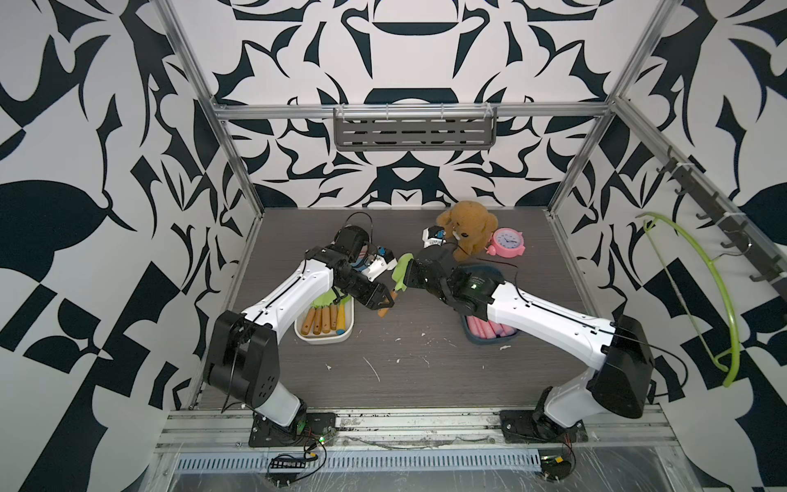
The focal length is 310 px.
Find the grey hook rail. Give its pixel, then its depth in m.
(770, 267), 0.514 m
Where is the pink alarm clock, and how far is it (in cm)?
(505, 242), 110.1 cm
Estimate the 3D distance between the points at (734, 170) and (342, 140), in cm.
91.9
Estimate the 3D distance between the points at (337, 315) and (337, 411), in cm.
25.1
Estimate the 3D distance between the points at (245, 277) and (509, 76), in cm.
102.5
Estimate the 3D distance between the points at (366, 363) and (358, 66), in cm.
82.1
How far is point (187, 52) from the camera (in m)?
0.807
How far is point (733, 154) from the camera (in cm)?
61.9
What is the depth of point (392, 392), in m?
0.818
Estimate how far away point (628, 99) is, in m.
0.887
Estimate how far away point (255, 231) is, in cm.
122.1
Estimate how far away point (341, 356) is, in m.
0.868
